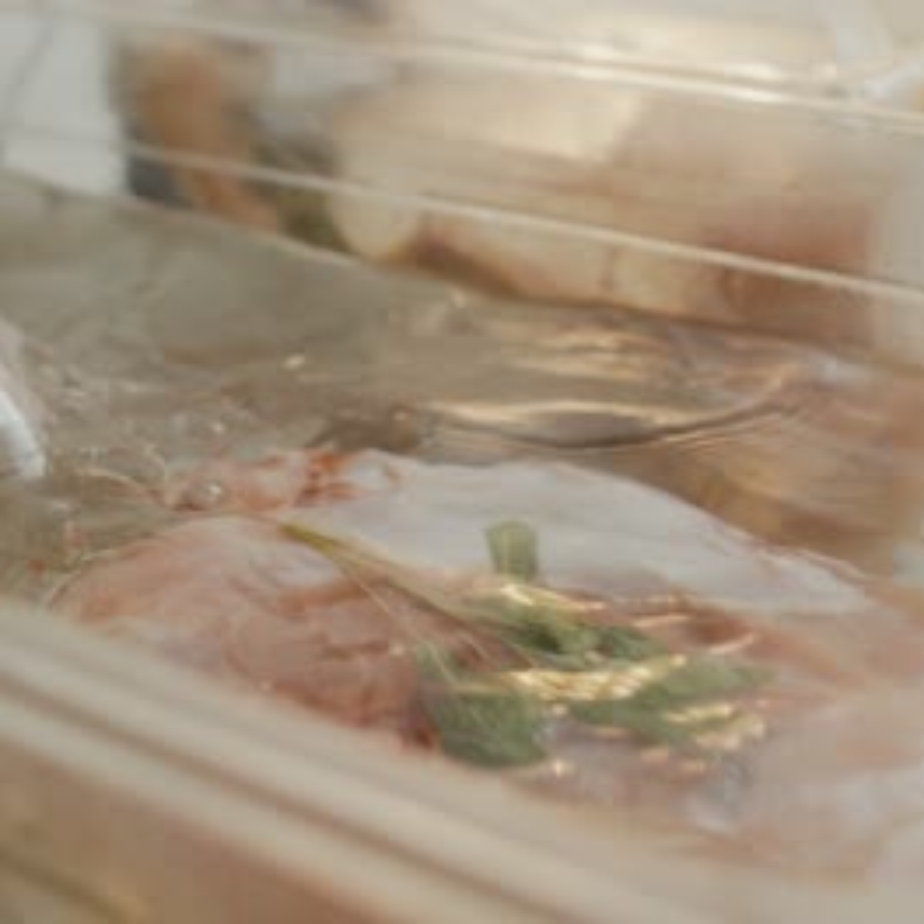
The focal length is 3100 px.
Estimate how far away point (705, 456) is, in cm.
75.4
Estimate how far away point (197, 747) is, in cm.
49.8
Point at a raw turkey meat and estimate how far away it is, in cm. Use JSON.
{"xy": [666, 589], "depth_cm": 64.0}
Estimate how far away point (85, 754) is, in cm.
51.1
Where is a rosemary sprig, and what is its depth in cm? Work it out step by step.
Pixel: (554, 659)
Edges: (285, 533), (754, 722)
Size in the image = √((754 - 285)² + (722 - 533)²) = 506 px
Physical size ≈ 9.7 cm
Depth = focal length · physical size / size in the image = 3100 · 9.7 / 506 = 59.4 cm
